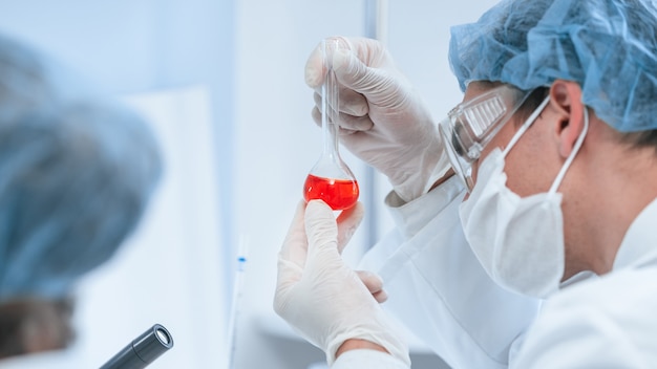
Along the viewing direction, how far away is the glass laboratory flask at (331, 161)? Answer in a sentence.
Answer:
In this image, the depth of the glass laboratory flask at (331, 161) is roughly 861 mm.
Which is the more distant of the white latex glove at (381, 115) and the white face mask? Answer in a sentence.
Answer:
Ranking the white latex glove at (381, 115) and the white face mask by depth, the farther comes out as the white latex glove.
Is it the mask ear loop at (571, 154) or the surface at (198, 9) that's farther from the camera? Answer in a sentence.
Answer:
Comparing the mask ear loop at (571, 154) with the surface at (198, 9), the object at greater depth is the surface at (198, 9).
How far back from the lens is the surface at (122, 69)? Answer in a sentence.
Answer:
The surface at (122, 69) is at a depth of 968 mm.
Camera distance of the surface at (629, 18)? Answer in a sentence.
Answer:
From where the picture was taken, the surface at (629, 18) is about 776 mm away.
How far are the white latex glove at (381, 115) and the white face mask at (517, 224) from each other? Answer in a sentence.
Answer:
A string stretched from the white latex glove at (381, 115) to the white face mask at (517, 224) would measure 188 mm.
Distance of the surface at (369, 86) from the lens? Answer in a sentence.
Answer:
The surface at (369, 86) sits 897 mm from the camera.
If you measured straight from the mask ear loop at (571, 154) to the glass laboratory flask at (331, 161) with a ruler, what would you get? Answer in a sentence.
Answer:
The actual distance between the mask ear loop at (571, 154) and the glass laboratory flask at (331, 161) is close to 200 mm.
